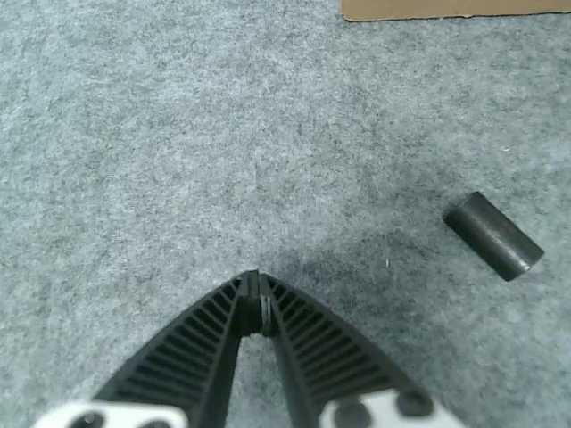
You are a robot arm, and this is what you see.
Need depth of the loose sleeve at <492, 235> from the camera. About 0.157m
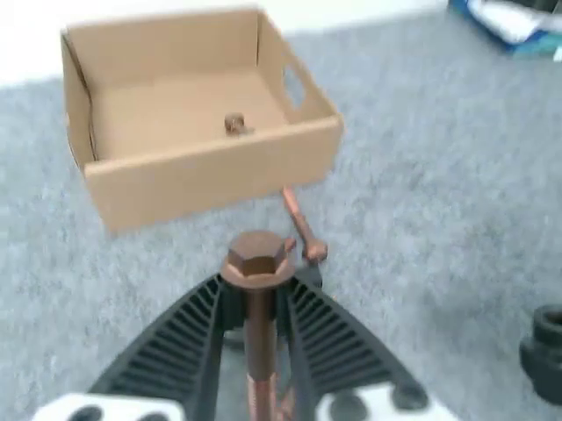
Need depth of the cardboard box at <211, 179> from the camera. About 0.298m
